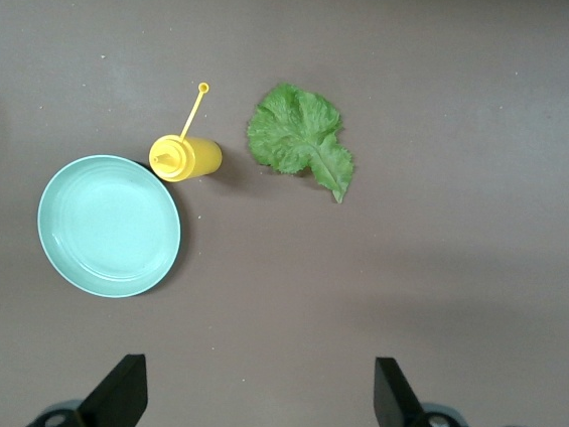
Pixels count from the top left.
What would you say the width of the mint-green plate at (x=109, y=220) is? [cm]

Around 19.8 centimetres, I'd say.

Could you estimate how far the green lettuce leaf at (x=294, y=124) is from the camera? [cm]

51.3 centimetres from the camera.

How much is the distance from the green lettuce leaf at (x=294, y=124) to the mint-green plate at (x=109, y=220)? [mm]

Straight line: 291 millimetres.

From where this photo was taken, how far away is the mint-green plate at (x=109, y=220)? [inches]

I'd say 21.5 inches.

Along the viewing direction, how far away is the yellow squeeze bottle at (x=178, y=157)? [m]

Depth: 0.385 metres.

